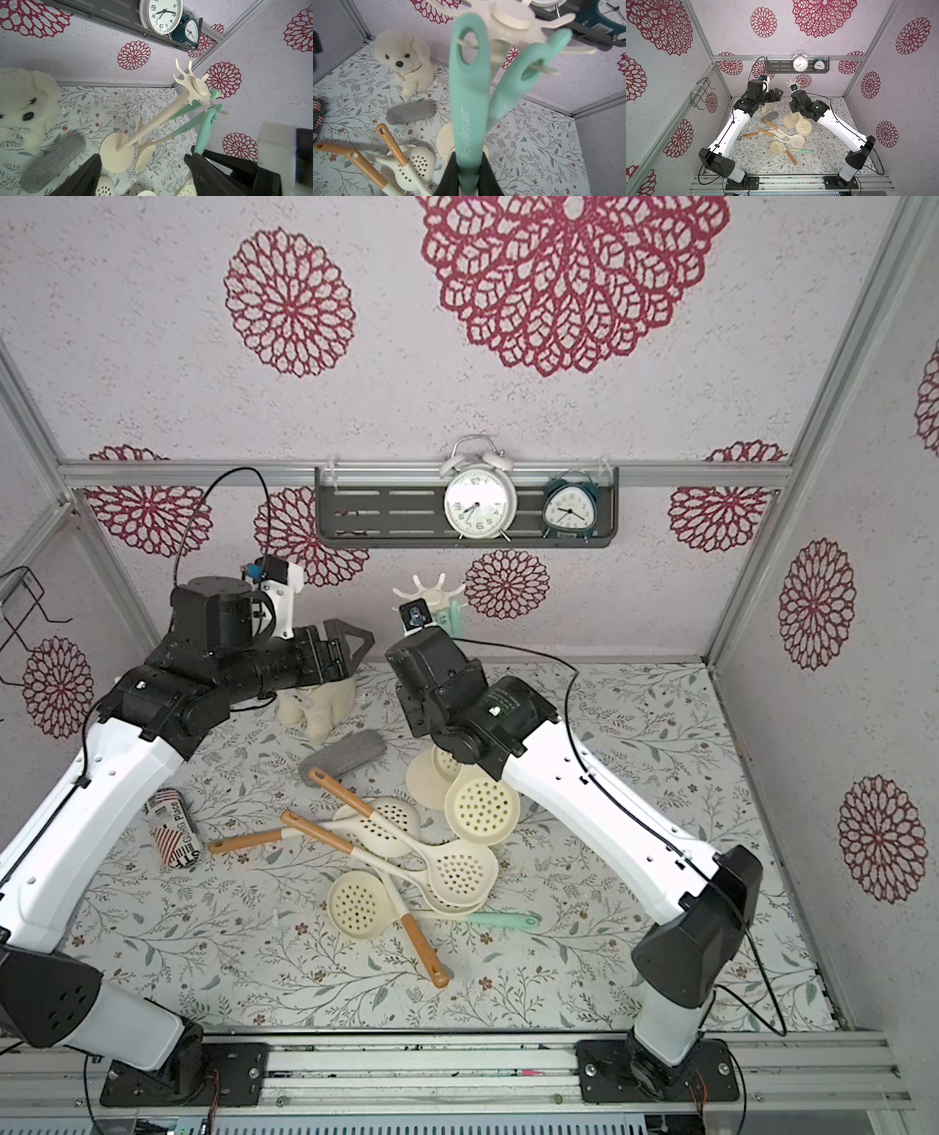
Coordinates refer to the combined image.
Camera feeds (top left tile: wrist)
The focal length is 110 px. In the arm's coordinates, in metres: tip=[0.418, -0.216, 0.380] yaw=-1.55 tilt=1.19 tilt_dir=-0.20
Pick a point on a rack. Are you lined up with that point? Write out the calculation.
Rack: pixel (149, 123)
Where the gripper would land if lowered straight down: (92, 181)
Gap right in the image: about 0.061 m
Gap up in the image: about 0.092 m
Image right, in the arm's axes = (cos(yaw), sin(yaw)) = (cos(-1.55), sin(-1.55)) = (0.021, -1.000)
Image up, in the arm's axes = (-sin(yaw), cos(yaw)) = (1.000, 0.021)
Move = gap right * image right + gap up * image up = 0.061 * (0.021, -1.000) + 0.092 * (1.000, 0.021) = (0.093, -0.059) m
Goal = tip + move = (0.418, -0.216) + (0.093, -0.059) = (0.511, -0.275) m
Length of the move = sqrt(0.093^2 + (-0.059)^2) = 0.110 m
Lined up (within 0.02 m)? 0.110 >= 0.02, so no
